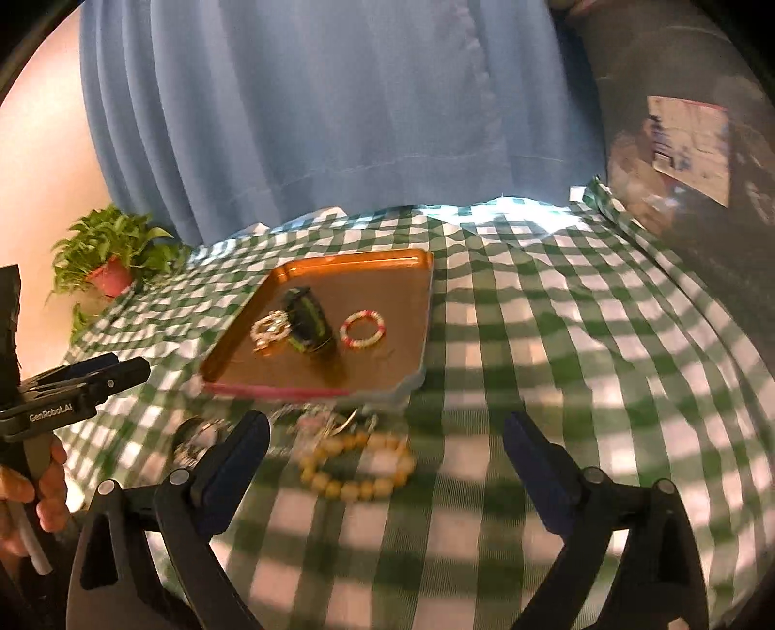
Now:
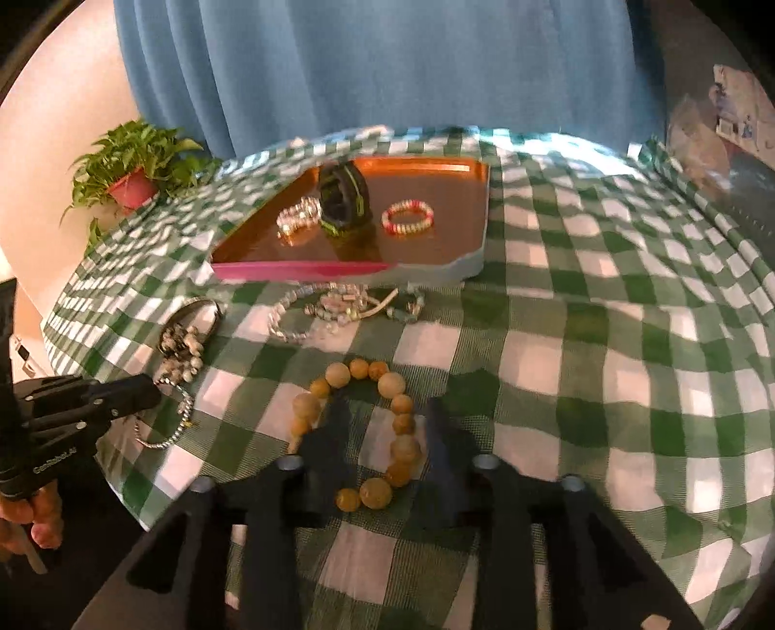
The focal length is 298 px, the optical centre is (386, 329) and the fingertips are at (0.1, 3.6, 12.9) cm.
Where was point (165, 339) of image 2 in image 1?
[176, 452]
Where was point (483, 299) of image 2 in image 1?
[423, 416]
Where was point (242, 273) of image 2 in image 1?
[230, 391]
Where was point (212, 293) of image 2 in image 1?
[208, 410]
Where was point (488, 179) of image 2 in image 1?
[432, 273]
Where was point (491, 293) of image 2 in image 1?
[430, 409]
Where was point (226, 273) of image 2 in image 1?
[216, 390]
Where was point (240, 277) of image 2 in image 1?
[229, 395]
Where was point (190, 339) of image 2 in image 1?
[198, 453]
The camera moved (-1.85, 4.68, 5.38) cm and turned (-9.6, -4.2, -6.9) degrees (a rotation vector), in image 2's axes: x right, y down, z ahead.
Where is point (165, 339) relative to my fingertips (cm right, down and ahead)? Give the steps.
Match in image 1: (176, 452)
Lens distortion: too large to triangulate
Estimated depth ≈ 19.2 cm
Right of the camera ≈ -17.8 cm
Down from the camera ≈ 0.9 cm
From the fingertips = (right, down, depth) − fingertips = (-17.8, 0.9, 19.2) − (0.1, 3.6, 12.9) = (-17.9, -2.7, 6.3) cm
Between the fingers? no
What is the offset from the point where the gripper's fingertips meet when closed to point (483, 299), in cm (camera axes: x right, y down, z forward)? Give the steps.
Match in image 1: (423, 416)
Lens distortion: small
Corrected for the turn = (423, 416) rotated by (9.6, 4.2, 6.9) degrees = (436, 370)
Disparity in y = 370 − 299 = 71 px
Pixels from centre = 370 − 329 = 41 px
Depth = (focal length × move down − pixels from centre × move ahead) / disparity = (298 × 4.68 − 41 × 5.38) / 71 = (1394.64 − 220.58) / 71 = 1174.06 / 71 = 16.5 cm
Right of the camera ≈ 5.6 cm
Down from the camera ≈ -1.7 cm
From the fingertips = (right, down, depth) − fingertips = (5.6, -1.7, 16.5) − (0.1, 3.6, 12.9) = (5.5, -5.3, 3.6) cm
Between the fingers? no
